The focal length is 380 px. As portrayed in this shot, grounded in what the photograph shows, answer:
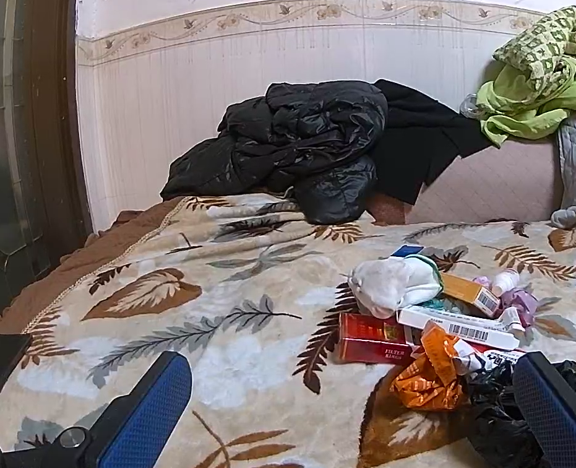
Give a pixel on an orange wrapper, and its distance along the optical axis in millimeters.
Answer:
(427, 377), 253 millimeters

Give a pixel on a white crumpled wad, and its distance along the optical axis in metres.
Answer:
(386,284), 0.353 metres

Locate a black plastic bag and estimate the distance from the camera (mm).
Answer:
(510, 433), 180 mm

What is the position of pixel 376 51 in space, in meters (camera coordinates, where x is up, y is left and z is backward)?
(0.532, -0.238, -0.993)

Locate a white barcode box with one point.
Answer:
(464, 327)

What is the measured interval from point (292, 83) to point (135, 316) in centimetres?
83.0

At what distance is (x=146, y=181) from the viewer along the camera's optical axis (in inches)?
47.14

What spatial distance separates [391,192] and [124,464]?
0.795m

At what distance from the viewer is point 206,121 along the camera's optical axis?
3.645 ft

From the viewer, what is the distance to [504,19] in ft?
2.965

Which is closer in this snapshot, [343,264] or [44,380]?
[44,380]

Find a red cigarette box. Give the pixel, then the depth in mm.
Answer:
(371, 346), 330 mm

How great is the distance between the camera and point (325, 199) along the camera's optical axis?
2.488 ft

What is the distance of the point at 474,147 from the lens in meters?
0.794

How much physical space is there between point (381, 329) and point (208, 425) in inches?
7.41

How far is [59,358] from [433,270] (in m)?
0.430

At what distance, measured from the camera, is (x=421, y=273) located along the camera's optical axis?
386mm

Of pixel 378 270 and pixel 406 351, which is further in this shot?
pixel 378 270

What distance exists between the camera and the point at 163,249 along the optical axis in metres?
0.656

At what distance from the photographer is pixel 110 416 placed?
0.078 metres

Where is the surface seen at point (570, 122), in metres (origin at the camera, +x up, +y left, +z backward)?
(0.286, -0.676, -0.717)

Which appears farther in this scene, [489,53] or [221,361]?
[489,53]
